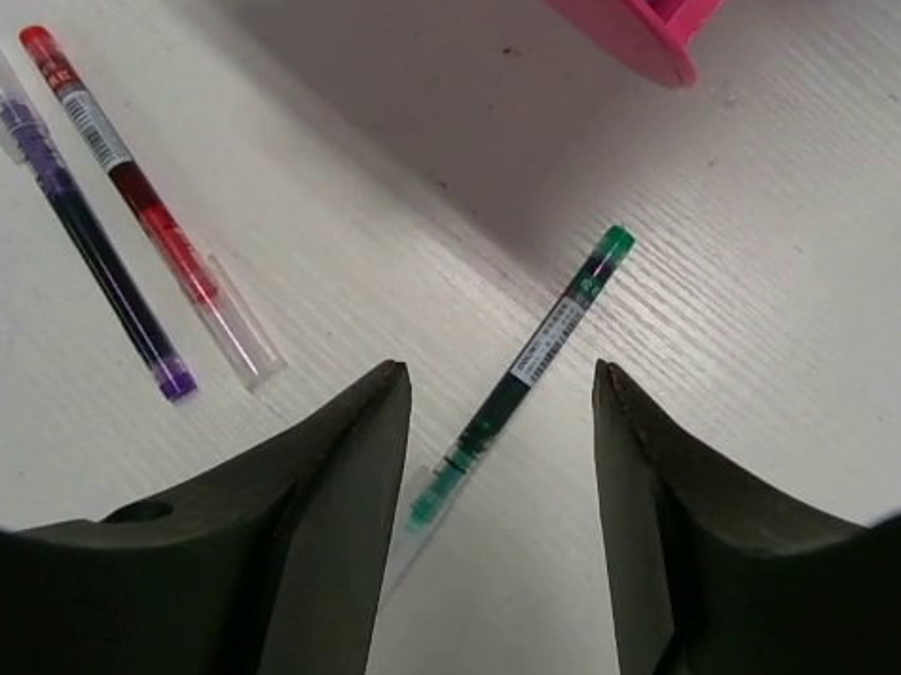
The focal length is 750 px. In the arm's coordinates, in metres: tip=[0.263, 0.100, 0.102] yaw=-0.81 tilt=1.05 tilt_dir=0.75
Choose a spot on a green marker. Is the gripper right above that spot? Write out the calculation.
Green marker: at (458, 465)
Going straight down, the gripper lands at: (504, 394)
Offset right in the picture ≈ -0.014 m
Offset up in the picture ≈ -0.022 m
Picture right, in the arm's axes = (cos(yaw), sin(yaw)) = (cos(-0.81), sin(-0.81)) = (0.689, -0.724)
Picture up, in the arm's axes = (-sin(yaw), cos(yaw)) = (0.724, 0.689)
Move = offset right · picture right + offset up · picture up = -0.014 · (0.689, -0.724) + (-0.022) · (0.724, 0.689) = (-0.026, -0.005) m
Target = tip + move = (0.263, 0.100) + (-0.026, -0.005) = (0.237, 0.095) m
Length of the move = √((-0.026)² + (-0.005)²) = 0.026 m
Lined up (within 0.02 m)? 0.026 ≥ 0.02, so no
